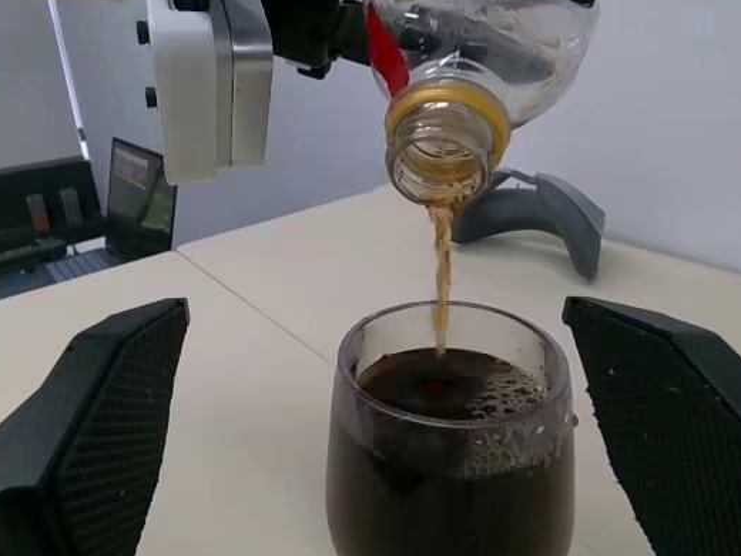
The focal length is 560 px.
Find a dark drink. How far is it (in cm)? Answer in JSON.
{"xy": [443, 519], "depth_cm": 13.1}
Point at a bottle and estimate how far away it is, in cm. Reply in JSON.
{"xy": [475, 54], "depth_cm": 14.4}
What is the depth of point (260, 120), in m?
0.134
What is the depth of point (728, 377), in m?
0.066
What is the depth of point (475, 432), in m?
0.126
